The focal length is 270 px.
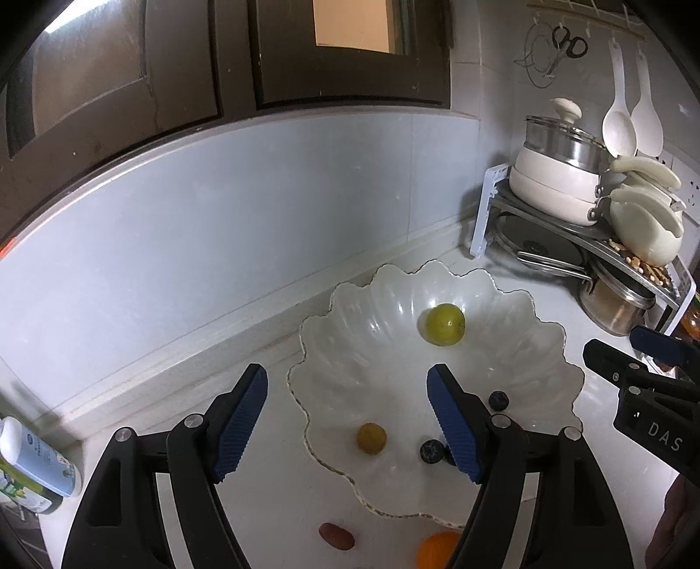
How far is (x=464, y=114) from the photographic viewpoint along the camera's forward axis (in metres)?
0.36

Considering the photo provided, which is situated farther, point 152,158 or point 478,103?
point 478,103

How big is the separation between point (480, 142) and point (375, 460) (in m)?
0.51

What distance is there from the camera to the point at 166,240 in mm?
199

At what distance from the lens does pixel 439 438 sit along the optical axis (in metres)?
0.22

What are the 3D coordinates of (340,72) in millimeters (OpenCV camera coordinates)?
(-8, -288, 256)

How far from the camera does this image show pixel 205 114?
0.21 m

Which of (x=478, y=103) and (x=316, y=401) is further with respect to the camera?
(x=478, y=103)

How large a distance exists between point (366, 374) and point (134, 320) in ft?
0.83

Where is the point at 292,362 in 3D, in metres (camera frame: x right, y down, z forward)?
(-0.064, 0.077, 0.305)

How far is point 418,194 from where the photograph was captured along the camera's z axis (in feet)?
1.20

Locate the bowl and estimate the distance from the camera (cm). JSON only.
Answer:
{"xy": [397, 376], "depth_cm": 27.5}

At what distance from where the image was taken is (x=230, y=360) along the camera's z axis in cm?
29.7

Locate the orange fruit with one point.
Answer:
(435, 548)

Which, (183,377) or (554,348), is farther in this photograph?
(183,377)

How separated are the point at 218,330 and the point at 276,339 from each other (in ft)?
0.25

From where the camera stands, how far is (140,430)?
0.22 meters

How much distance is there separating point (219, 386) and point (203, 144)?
0.845 ft

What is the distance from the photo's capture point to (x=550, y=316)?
331mm
